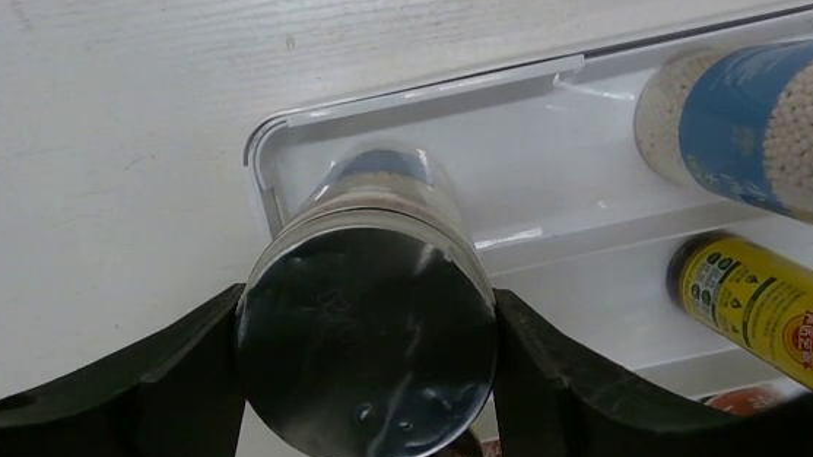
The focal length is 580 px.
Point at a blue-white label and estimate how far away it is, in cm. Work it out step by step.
Pixel: (729, 105)
Edges: (726, 196), (772, 45)
Span in the image = sqrt((772 - 726)**2 + (196 - 45)**2) = 158 px
Real span ~ 5.3 cm
Depth = focal length * real span / span in the image = 580 * 5.3 / 158 = 19.5 cm
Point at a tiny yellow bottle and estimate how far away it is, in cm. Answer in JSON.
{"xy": [803, 321], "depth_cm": 19.8}
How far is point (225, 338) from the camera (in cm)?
12.6
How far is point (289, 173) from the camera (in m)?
0.261
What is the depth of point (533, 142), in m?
0.263
